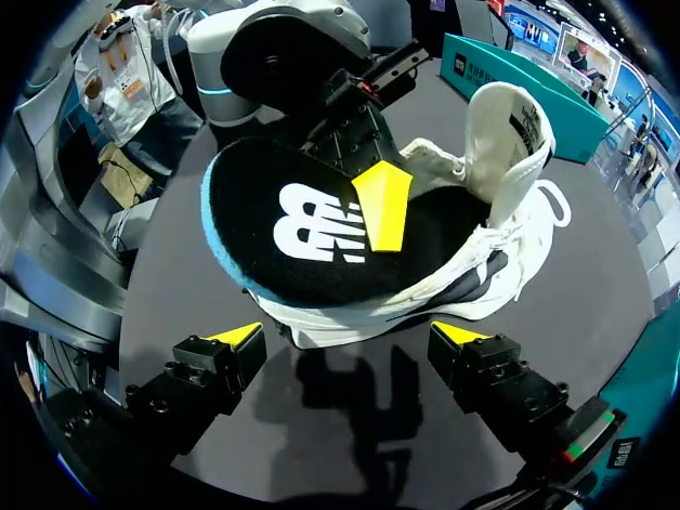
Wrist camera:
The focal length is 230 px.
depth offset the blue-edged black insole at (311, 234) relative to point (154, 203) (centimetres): -54
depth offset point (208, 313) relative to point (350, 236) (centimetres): 11
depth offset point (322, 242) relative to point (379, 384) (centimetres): -8
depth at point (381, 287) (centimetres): 10
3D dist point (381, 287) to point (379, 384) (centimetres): 11
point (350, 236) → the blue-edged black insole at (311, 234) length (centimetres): 2
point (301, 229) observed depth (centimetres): 8
